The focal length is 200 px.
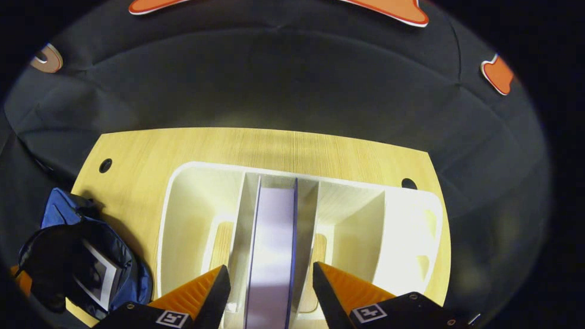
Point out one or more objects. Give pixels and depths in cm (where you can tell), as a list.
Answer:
- book (271, 265): 10.6 cm
- bookshelf (191, 206): 25.1 cm
- schoolbag (78, 253)

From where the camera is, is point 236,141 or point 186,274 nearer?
point 186,274

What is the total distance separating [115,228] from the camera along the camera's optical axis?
0.276 meters

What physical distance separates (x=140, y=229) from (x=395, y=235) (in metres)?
0.462

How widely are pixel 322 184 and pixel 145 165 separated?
1.412 feet

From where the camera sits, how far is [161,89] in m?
0.287

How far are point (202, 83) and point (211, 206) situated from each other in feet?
0.843

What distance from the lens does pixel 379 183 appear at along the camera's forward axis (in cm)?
43.1

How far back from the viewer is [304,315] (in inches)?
9.40

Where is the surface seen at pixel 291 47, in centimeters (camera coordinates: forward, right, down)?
(22.3, 0.8, -19.0)

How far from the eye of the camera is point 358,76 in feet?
0.887

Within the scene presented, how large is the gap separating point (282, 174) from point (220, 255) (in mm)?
225

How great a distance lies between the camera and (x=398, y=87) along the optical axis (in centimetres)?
27.3

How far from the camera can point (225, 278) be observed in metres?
0.116

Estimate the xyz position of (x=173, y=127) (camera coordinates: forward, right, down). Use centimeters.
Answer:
(44.8, -32.4, -12.7)

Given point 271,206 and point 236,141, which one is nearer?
point 271,206

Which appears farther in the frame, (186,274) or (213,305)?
(186,274)

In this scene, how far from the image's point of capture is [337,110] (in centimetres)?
37.3
